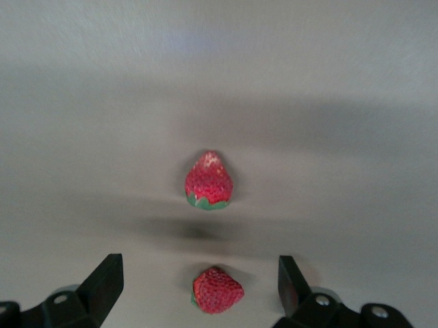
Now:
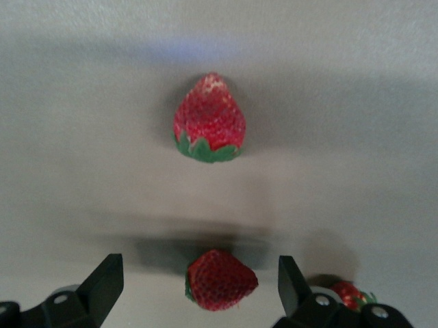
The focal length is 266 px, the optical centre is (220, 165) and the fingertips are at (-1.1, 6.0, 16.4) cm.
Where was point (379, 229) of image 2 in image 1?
[333, 252]
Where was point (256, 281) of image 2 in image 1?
[243, 293]
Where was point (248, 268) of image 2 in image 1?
[237, 283]
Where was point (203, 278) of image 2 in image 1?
[203, 290]
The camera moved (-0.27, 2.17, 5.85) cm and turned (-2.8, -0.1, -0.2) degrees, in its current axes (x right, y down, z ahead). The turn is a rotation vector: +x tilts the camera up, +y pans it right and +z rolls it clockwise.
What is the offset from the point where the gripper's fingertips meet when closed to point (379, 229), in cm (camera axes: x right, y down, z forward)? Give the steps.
Match in image 1: (333, 252)
Lens distortion: small
Without the rotation = (333, 252) rotated by (2.8, 0.1, 0.2) degrees = (332, 238)
Parallax in x = 332 - 379 = -47 px
Pixels from centre = 332 - 220 = 112 px
Depth = (focal length * move right - pixels from centre * move ahead) / parallax = (266 * (-0.27) - 112 * 5.85) / (-47) = (-71.82 - 655.2) / (-47) = -727.02 / (-47) = 15.5 cm
Right of the camera ≈ 9.4 cm
Down from the camera ≈ 3.8 cm
From the fingertips = (right, down, depth) - fingertips = (9.4, 3.8, 15.5) - (-1.1, 6.0, 16.4) = (10.5, -2.2, -0.9) cm
Would the fingertips close on that exact spot? no
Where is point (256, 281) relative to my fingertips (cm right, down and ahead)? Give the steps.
Match in image 1: (243, 293)
Lens distortion: small, but the parallax is too slight for a reliable depth
Depth by eye ≈ 14.4 cm
Right of the camera = (x - centre x) * depth / focal length = (256 - 220) * 14.4 / 266 = 1.9 cm
Down from the camera = (y - centre y) * depth / focal length = (281 - 165) * 14.4 / 266 = 6.3 cm
From the fingertips = (right, down, depth) - fingertips = (1.9, 6.3, 14.4) - (-1.1, 6.0, 16.4) = (3.0, 0.3, -2.0) cm
Would the fingertips close on that exact spot? maybe
